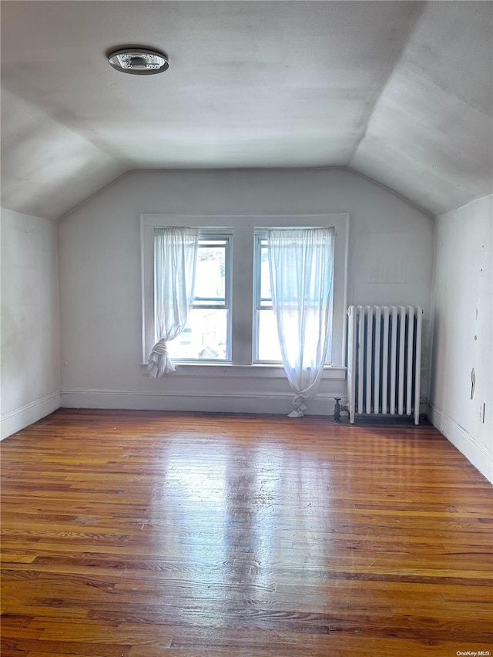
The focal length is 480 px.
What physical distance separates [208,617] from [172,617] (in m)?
0.15

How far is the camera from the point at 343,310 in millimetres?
4961

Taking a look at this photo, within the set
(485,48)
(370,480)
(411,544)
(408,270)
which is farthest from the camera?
(408,270)

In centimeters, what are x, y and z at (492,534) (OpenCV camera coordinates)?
(139, 116, 268)

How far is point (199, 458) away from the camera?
380cm

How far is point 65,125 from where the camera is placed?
3.47 meters

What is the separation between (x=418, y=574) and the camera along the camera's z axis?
2.30m

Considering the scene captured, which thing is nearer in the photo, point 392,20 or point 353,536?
point 392,20

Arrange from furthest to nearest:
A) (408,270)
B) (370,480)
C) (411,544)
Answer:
1. (408,270)
2. (370,480)
3. (411,544)

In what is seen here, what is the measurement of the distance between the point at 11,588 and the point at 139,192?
388cm

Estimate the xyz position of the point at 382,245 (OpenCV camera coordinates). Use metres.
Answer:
(1.40, -0.86, 4.90)

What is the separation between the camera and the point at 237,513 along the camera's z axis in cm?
291

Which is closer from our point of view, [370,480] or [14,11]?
[14,11]

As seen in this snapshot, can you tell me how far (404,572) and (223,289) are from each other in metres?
3.41

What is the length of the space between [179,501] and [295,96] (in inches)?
105

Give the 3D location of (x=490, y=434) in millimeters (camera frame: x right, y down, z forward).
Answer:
(1766, 770, 3445)

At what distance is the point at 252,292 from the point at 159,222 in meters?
1.23

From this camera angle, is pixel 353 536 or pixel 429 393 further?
pixel 429 393

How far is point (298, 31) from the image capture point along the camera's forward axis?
2.17 m

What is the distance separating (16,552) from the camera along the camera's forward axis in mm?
2475

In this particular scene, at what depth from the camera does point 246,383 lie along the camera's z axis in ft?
16.9

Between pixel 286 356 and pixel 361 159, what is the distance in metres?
2.04

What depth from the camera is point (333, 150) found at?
4.20 meters
